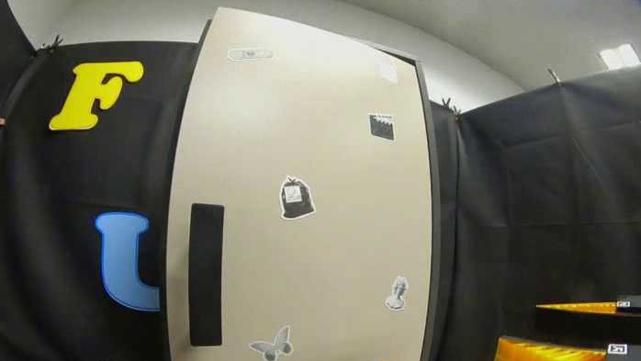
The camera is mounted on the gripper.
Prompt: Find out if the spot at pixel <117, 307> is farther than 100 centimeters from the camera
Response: No.

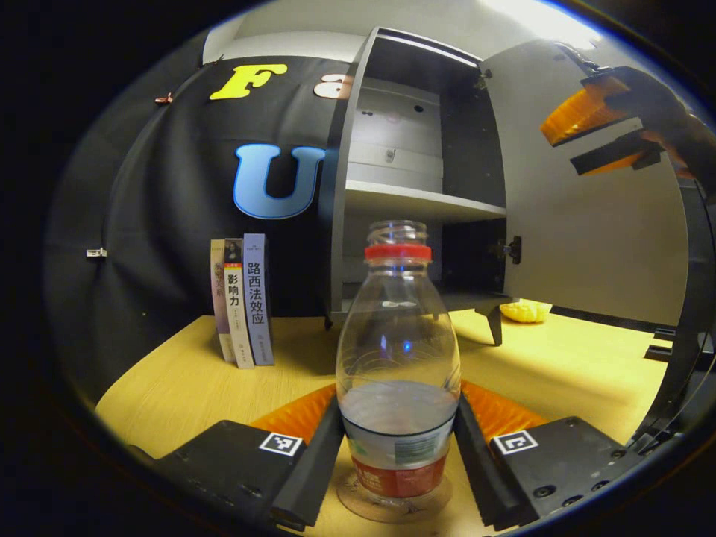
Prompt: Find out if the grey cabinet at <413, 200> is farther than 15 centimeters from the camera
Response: Yes.

